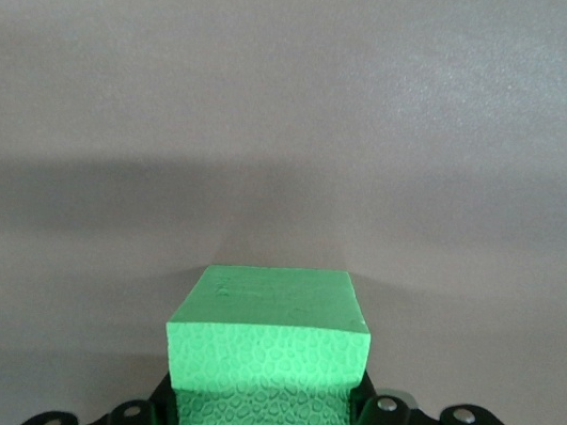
Q: Given pixel (335, 116) and the green block located at (268, 342), return the one farther from the camera.
A: pixel (335, 116)
Q: Estimate how far from the lens pixel (249, 74) is. (in cm)
A: 16 cm
Q: What's the distance from my viewpoint to pixel (122, 47) (cm)?
A: 16 cm
Q: how far apart pixel (245, 281) and the green block located at (268, 342)
(in cm)
A: 4 cm
Q: How much is the distance from pixel (123, 308) to pixel (249, 74) (cm)?
A: 11 cm
Q: How far from the camera would you say pixel (245, 281) is (cm)?
A: 16 cm
